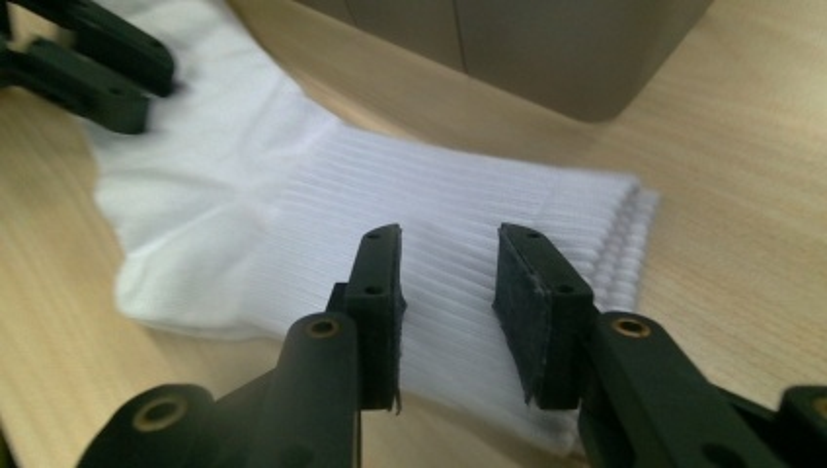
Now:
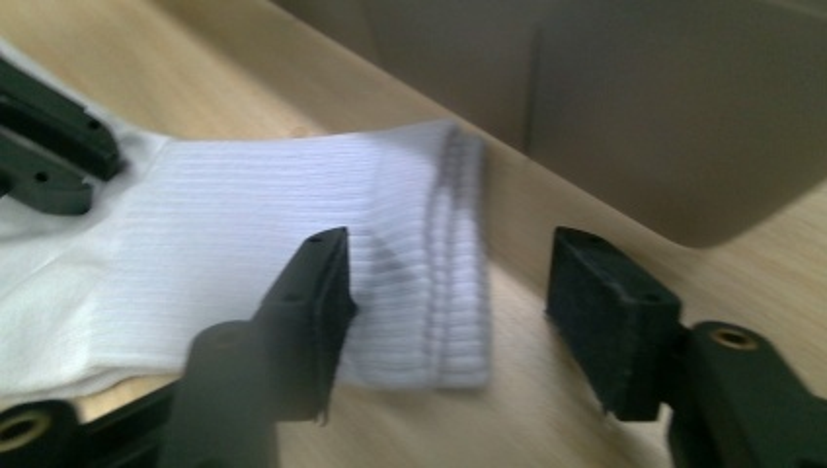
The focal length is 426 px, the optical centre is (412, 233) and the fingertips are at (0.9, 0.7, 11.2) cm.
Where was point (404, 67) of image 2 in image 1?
[371, 19]
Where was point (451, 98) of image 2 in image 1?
[410, 38]
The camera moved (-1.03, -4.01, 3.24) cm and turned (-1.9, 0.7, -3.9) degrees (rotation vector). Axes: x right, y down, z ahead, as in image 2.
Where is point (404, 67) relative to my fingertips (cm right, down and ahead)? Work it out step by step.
Same point in image 1: (371, 19)
Lens distortion: small
With the camera's turn undone = (371, 19) rotated by (1.9, -0.7, 3.9) degrees = (380, -2)
Shift in y = -2 − 67 = -69 px
Pixels from centre = -2 − 233 = -235 px
Depth = (focal length × move down − pixels from centre × move ahead) / shift = (426 × (-4.01) − (-235) × 3.24) / (-69) = (-1708.26 − (-761.4)) / (-69) = -946.86 / (-69) = 13.7 cm
Right of the camera = (x − centre x) × depth / focal length = (404 − 412) × 13.7 / 426 = -0.3 cm
Down from the camera = (y − centre y) × depth / focal length = (67 − 233) × 13.7 / 426 = -5.3 cm
Offset = (right, down, depth) − fingertips = (-0.3, -5.3, 13.7) − (0.9, 0.7, 11.2) = (-1.2, -6.0, 2.5) cm
Is that point where the fingertips would close? no
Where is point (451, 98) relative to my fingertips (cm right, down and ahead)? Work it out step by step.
Same point in image 1: (410, 38)
Lens distortion: small
With the camera's turn undone = (410, 38) rotated by (1.9, -0.7, 3.9) degrees = (419, 21)
Shift in y = 21 − 98 = -77 px
Pixels from centre = 21 − 233 = -212 px
Depth = (focal length × move down − pixels from centre × move ahead) / shift = (426 × (-4.01) − (-212) × 3.24) / (-77) = (-1708.26 − (-686.88)) / (-77) = -1021.38 / (-77) = 13.3 cm
Right of the camera = (x − centre x) × depth / focal length = (451 − 412) × 13.3 / 426 = 1.2 cm
Down from the camera = (y − centre y) × depth / focal length = (98 − 233) × 13.3 / 426 = -4.2 cm
Offset = (right, down, depth) − fingertips = (1.2, -4.2, 13.3) − (0.9, 0.7, 11.2) = (0.3, -4.9, 2.1) cm
Is that point where the fingertips would close? no
